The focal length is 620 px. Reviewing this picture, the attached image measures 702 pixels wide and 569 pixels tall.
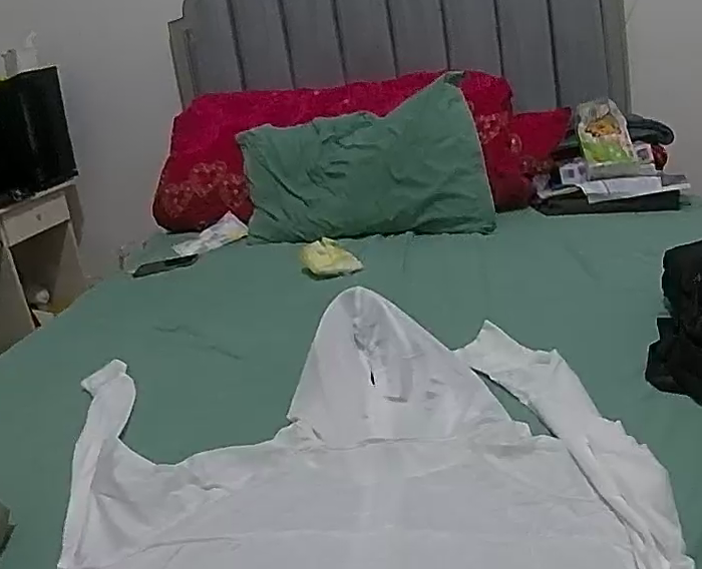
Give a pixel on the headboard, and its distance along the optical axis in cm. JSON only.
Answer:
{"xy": [403, 7], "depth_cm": 193.5}

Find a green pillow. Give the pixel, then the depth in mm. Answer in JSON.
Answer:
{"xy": [368, 177], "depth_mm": 1507}

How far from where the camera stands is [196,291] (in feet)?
3.841

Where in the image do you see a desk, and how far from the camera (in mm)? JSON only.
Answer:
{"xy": [2, 252], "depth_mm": 2046}

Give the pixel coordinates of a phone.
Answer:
[164,264]

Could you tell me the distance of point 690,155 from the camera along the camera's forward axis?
2.092m

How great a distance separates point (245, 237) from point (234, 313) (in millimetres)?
733

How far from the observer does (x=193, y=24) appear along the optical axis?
2024mm

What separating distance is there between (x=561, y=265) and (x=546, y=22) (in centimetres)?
131.9

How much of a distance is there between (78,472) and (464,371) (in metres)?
0.471

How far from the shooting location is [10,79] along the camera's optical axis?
2.070 meters

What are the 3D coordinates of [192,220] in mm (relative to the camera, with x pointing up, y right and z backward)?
(215, -497, -1894)

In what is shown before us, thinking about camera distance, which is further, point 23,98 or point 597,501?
point 23,98

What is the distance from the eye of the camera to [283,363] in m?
0.832

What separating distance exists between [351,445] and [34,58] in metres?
2.392

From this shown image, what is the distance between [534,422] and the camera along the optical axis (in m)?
0.628

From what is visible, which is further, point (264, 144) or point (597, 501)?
point (264, 144)

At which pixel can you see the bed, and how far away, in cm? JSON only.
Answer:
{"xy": [243, 318], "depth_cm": 99.7}

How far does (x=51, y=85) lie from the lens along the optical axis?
219.0cm

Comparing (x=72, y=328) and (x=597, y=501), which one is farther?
(x=72, y=328)

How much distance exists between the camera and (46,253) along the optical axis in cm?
233.6

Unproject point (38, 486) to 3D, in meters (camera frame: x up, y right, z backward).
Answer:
(-0.221, -0.384, -0.645)
